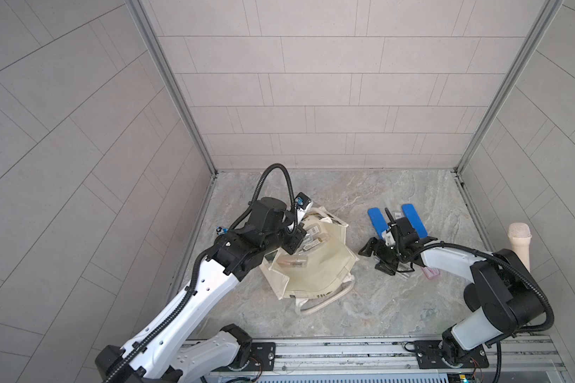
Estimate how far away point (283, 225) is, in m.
0.612
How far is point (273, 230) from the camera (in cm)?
53.4
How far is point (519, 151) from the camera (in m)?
0.879
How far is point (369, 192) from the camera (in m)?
1.126
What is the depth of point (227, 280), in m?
0.441
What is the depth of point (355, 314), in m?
0.811
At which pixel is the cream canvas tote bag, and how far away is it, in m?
(319, 274), 0.832 m
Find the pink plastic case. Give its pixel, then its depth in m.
(429, 272), 0.881 m
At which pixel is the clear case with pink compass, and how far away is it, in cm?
(285, 261), 88.2 cm
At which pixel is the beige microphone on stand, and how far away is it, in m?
(519, 234), 0.640 m
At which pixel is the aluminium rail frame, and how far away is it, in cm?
(384, 366), 72.5 cm
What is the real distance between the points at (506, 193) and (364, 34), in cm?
74.5
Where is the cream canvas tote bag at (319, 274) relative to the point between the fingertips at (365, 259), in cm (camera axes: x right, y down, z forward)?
-15.8, 2.9, -6.9
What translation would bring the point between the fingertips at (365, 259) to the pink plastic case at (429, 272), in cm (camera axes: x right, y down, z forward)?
21.5, 3.8, -2.0
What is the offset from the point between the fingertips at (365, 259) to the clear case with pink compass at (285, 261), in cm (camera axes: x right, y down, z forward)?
-27.6, 0.1, -1.9
